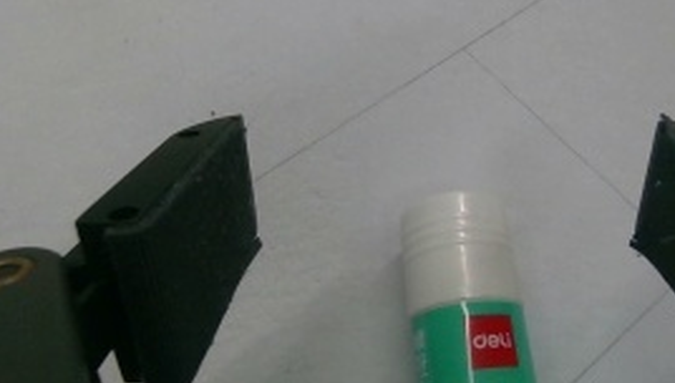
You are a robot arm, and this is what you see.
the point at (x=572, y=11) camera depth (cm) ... 17.2
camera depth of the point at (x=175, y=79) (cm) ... 17.2
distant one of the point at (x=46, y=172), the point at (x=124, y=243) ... point at (x=46, y=172)
